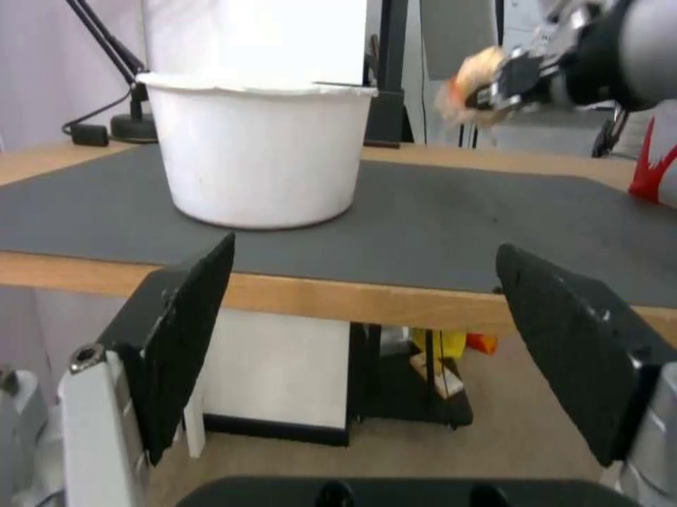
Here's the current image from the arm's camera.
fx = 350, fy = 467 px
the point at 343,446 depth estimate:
114.6 cm
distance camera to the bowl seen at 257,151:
28.1 cm
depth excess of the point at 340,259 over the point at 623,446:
20.9 cm
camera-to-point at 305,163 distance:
29.8 cm
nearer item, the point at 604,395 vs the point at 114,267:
the point at 604,395
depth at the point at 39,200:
34.8 cm
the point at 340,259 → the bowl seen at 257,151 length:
9.6 cm
